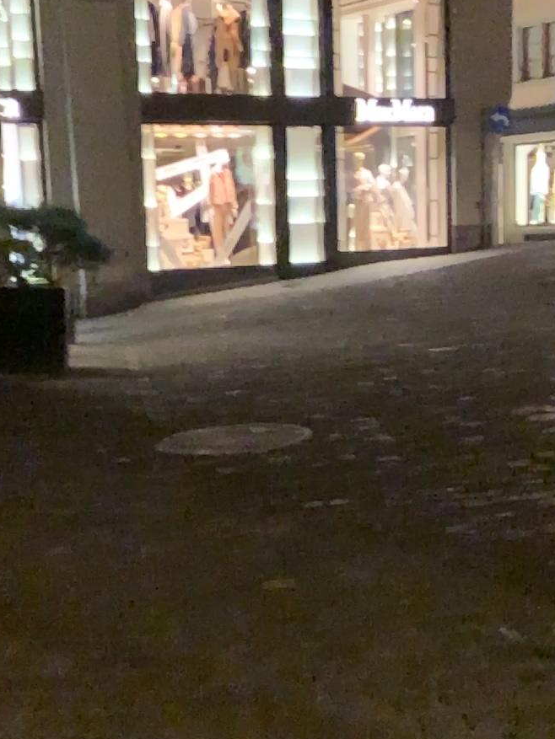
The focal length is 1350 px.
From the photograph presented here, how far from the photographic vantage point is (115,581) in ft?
12.7

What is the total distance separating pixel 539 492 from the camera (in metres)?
4.51

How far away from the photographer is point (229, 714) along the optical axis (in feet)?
9.93

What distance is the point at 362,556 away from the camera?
4.04 metres
